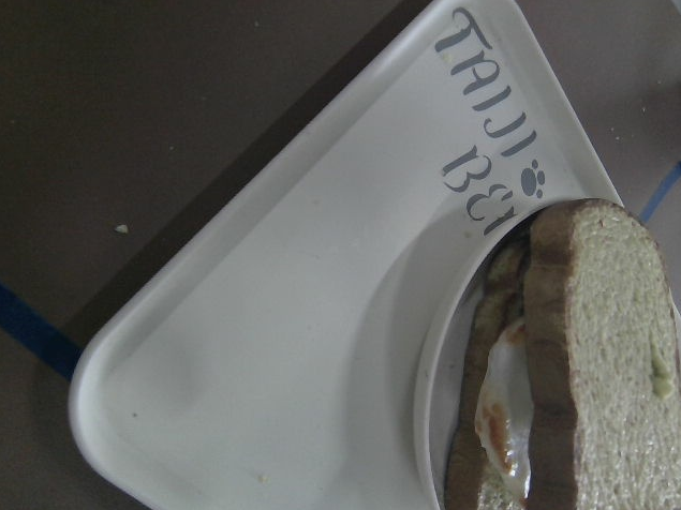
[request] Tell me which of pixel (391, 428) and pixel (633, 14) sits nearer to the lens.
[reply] pixel (391, 428)
